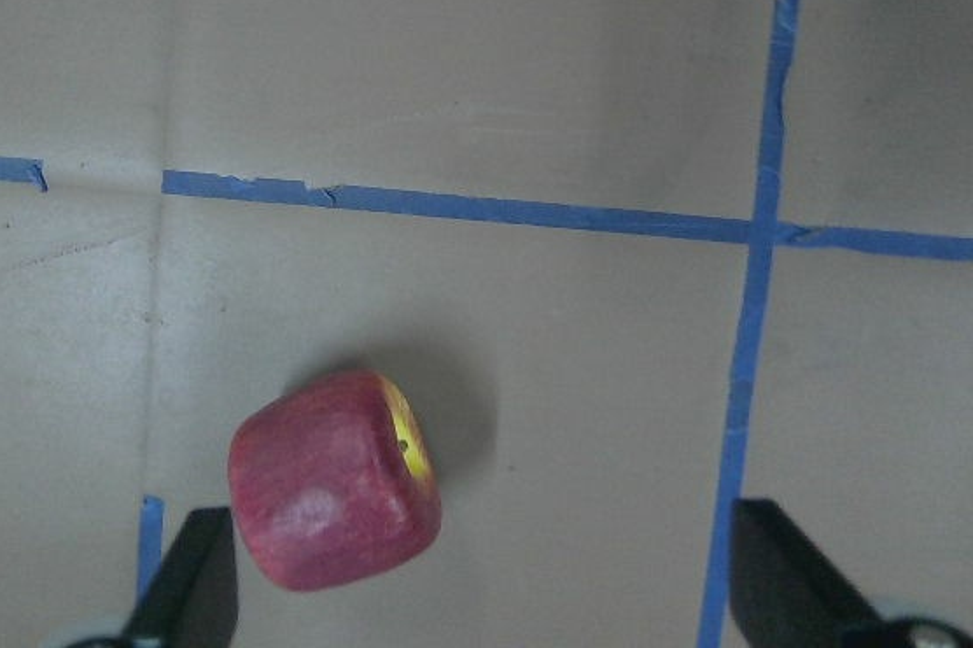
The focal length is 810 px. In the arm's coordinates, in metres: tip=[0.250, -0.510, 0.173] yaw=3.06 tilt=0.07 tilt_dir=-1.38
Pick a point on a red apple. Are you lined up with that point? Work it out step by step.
Red apple: pixel (329, 471)
Spot straight below the gripper: (455, 347)
Offset right in the picture ≈ -0.046 m
Offset up in the picture ≈ -0.030 m
Picture right, in the arm's axes = (cos(yaw), sin(yaw)) = (cos(3.06), sin(3.06)) = (-0.997, 0.082)
Picture up, in the arm's axes = (-sin(yaw), cos(yaw)) = (-0.082, -0.997)
Move = offset right * picture right + offset up * picture up = -0.046 * (-0.997, 0.082) + (-0.030) * (-0.082, -0.997) = (0.048, 0.026) m
Goal = tip + move = (0.250, -0.510) + (0.048, 0.026) = (0.298, -0.484) m
Distance to move = sqrt(0.048^2 + 0.026^2) = 0.055 m
Lined up (within 0.02 m)? 0.055 >= 0.02, so no
